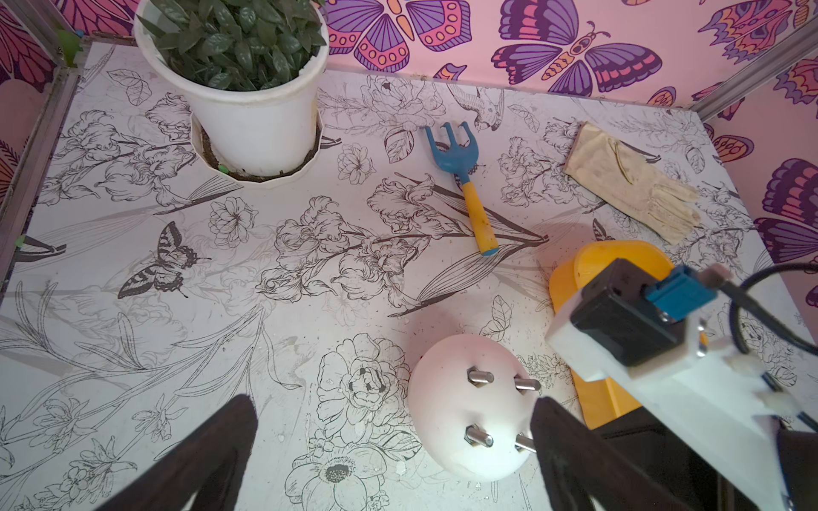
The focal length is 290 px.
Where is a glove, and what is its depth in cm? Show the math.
Location: (603, 164)
Opposite edges: (573, 145), (696, 225)
Apparent size = √((696 - 573)² + (225 - 145)²) = 147 px
True size ≈ 25.1 cm
Depth = focal length × true size / apparent size = 290 × 25.1 / 147 = 49.5 cm
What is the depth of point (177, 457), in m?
0.066
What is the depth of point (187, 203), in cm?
35.0
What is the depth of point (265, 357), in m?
0.312
